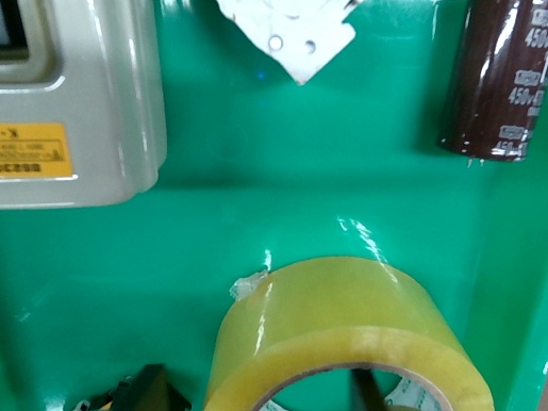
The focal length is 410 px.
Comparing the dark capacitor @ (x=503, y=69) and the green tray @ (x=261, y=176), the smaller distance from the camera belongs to the dark capacitor.
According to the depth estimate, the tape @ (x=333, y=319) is 5 in from the camera.
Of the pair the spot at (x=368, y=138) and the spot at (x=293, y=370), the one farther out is the spot at (x=368, y=138).
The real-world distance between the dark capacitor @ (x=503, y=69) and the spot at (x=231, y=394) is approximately 5 in.
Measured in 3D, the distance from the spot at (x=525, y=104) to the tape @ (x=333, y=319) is 4 in.
